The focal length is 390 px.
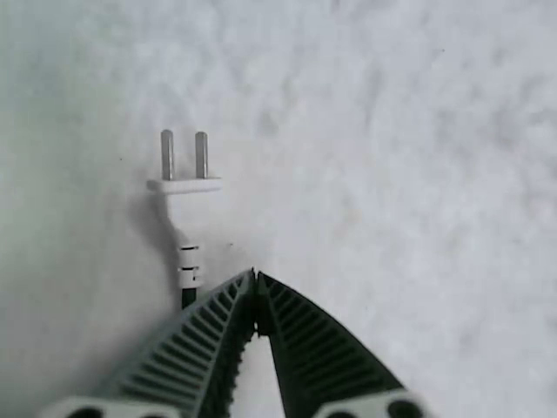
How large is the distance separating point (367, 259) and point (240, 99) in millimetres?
68

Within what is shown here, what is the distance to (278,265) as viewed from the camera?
0.420 ft

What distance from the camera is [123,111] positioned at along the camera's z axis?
0.133 metres

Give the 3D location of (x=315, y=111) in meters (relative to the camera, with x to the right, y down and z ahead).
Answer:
(0.015, -0.031, 0.133)

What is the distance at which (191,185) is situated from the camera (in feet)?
0.389

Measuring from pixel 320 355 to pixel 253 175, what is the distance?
2.45 inches

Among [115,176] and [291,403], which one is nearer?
[291,403]

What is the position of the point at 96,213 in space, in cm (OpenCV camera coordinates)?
(-5.7, 0.3, 13.0)

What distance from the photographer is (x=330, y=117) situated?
0.436 feet

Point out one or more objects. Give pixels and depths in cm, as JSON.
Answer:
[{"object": "table", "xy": [418, 131], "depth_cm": 13.2}]

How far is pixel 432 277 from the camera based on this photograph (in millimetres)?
128

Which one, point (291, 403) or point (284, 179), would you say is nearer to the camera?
point (291, 403)

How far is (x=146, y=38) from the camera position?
136mm

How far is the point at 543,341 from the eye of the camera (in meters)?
0.126

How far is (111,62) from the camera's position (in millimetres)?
135

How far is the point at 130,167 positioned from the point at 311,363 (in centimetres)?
8.5

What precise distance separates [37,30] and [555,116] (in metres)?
0.178
